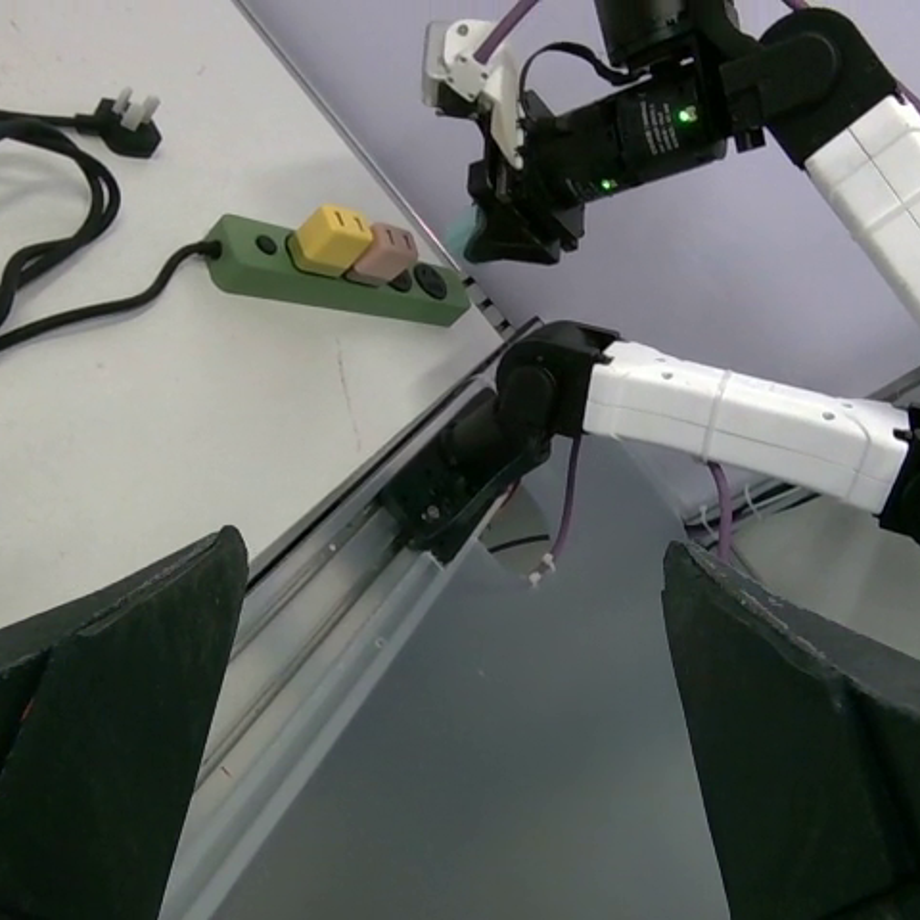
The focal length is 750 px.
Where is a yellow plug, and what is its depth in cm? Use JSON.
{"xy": [334, 238], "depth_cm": 51.0}
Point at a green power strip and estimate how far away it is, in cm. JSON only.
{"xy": [252, 267], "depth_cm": 49.9}
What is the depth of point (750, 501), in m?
0.807
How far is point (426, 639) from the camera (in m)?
0.483
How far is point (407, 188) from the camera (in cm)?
81.4
